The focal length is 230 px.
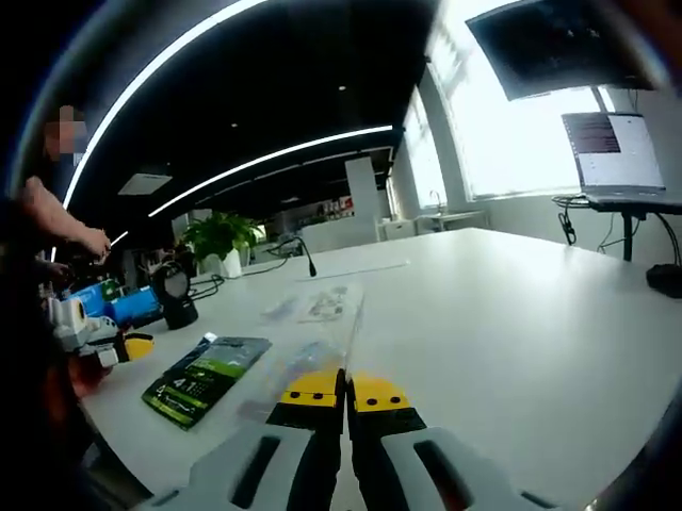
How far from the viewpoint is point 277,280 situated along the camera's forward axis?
657 mm

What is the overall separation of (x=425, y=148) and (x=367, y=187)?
236.9 cm

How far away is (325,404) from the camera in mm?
72

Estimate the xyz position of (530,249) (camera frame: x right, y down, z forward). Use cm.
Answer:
(40.8, -3.1, 40.8)

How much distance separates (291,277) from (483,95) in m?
1.78

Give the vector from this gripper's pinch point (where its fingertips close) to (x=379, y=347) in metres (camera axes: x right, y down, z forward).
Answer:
(0.015, 0.030, 0.089)

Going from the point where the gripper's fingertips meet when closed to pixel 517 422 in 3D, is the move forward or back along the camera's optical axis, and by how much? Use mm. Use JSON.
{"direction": "back", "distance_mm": 38}

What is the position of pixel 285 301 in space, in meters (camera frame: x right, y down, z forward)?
(-0.137, 0.077, 0.430)

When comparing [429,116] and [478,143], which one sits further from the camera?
[429,116]

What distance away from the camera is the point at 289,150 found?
12.144 feet

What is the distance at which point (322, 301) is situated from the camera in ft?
1.27

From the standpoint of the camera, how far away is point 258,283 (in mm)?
664

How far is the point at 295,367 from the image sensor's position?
0.660ft

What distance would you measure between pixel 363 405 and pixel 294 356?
0.17 metres

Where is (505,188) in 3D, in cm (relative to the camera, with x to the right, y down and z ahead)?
(107.4, -52.7, 128.1)

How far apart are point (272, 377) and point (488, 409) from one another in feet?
0.62

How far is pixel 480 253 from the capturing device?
0.49 m

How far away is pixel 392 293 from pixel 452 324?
148mm

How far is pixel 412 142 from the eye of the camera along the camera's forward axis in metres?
3.38

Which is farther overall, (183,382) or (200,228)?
(200,228)

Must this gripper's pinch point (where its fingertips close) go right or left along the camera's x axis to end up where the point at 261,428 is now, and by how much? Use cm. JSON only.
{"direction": "left", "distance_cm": 4.1}

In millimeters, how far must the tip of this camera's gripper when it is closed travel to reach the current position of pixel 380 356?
82

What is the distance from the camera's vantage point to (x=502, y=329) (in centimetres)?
19.2

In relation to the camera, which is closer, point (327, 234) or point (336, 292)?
point (336, 292)

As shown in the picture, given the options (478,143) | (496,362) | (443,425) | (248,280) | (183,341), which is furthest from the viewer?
(478,143)

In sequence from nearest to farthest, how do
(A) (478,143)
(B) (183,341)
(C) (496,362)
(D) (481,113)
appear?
(C) (496,362), (B) (183,341), (D) (481,113), (A) (478,143)

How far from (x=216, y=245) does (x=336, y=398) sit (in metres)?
0.96
